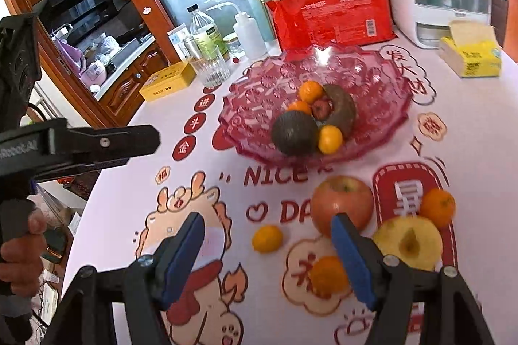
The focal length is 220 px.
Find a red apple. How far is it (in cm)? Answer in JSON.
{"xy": [340, 194], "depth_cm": 20.4}
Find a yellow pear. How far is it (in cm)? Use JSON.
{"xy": [411, 239], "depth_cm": 15.4}
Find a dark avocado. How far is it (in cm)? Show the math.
Pixel: (294, 132)
Edges: (271, 133), (318, 133)
Size in the image = 318 - 271 = 47 px
Real size: about 5.4 cm
Distance from the camera = focal length * real size / size in the image = 220 * 5.4 / 47 = 25.3 cm
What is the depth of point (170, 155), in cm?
41.9
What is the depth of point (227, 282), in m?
0.235
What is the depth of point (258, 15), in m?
0.574
